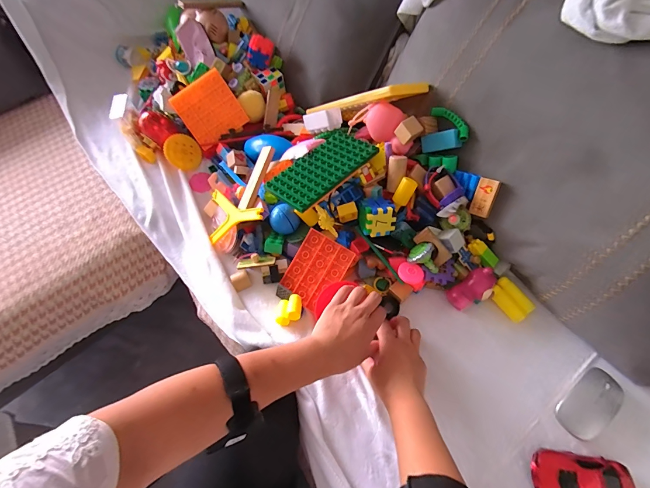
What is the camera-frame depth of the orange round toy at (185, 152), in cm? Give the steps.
Opposite edges: (163, 152), (202, 152)
Physical size across the view ≈ 8.8 cm
Size in the image = 202 - 163 = 39 px
Focal length ≈ 330 px
Distance = focal length · physical size / size in the image = 330 · 8.8 / 39 = 74.5 cm
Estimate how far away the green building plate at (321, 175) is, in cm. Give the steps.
Opposite edges: (282, 201), (355, 137)
Physical size across the view ≈ 16.6 cm
Size in the image = √((355 - 282)² + (201 - 137)²) = 97 px
Distance = focal length · physical size / size in the image = 330 · 16.6 / 97 = 56.5 cm
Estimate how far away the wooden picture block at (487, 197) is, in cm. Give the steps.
Opposite edges: (491, 179), (476, 216)
Physical size across the view ≈ 6.5 cm
Size in the image = √((491 - 476)² + (216 - 179)²) = 40 px
Distance = focal length · physical size / size in the image = 330 · 6.5 / 40 = 53.6 cm
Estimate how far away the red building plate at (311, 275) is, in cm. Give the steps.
Opposite edges: (340, 244), (304, 308)
Physical size across the view ≈ 12.9 cm
Size in the image = √((340 - 304)² + (308 - 244)²) = 73 px
Distance = focal length · physical size / size in the image = 330 · 12.9 / 73 = 58.3 cm
